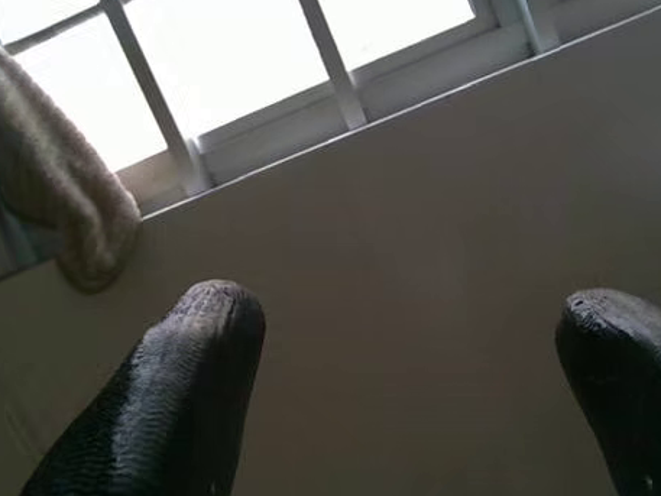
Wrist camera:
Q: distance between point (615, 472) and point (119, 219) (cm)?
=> About 50.5 centimeters, straight-line.
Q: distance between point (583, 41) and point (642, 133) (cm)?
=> About 9.2 centimeters, straight-line.
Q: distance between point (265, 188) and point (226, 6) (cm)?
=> About 20.4 centimeters, straight-line.
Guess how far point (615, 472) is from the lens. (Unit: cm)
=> Point (615, 472) sits about 8.4 centimeters away.
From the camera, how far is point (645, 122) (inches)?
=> The camera is 18.5 inches from point (645, 122).
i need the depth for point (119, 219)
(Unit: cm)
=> The camera is 53.2 centimeters from point (119, 219).
